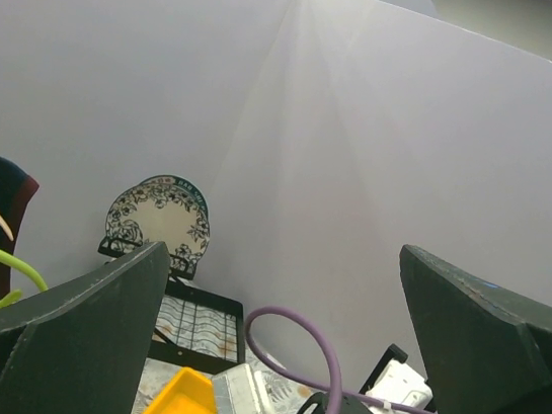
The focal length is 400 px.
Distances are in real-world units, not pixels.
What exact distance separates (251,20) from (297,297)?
0.75 m

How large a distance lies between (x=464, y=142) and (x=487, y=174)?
0.277ft

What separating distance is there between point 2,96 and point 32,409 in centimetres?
82.7

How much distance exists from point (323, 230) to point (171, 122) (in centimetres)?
48.1

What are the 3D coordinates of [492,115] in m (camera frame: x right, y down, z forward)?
(0.450, -0.189, 0.806)

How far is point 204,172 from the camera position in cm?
120.8

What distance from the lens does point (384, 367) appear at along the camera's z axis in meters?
0.53

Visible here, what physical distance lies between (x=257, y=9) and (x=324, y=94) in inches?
10.99

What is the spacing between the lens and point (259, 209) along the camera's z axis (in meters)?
1.17

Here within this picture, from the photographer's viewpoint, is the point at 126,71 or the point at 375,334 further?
the point at 375,334

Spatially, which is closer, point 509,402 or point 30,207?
point 509,402

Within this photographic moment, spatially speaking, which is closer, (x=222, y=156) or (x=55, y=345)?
(x=55, y=345)

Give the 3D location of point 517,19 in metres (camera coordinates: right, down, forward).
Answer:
(1.985, -1.543, 3.172)

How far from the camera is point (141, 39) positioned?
0.85 m

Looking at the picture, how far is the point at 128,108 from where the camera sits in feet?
3.01

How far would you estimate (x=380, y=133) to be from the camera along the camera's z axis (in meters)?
0.94

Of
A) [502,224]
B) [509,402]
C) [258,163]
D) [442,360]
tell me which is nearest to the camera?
[509,402]

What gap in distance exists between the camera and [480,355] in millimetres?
88

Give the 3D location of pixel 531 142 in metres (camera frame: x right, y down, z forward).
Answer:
(0.510, -0.130, 0.772)

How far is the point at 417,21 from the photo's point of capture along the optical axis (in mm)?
882

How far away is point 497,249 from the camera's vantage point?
816 millimetres

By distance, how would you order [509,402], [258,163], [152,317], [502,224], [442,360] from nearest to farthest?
1. [509,402]
2. [442,360]
3. [152,317]
4. [502,224]
5. [258,163]

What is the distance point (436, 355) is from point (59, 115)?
88.3 centimetres
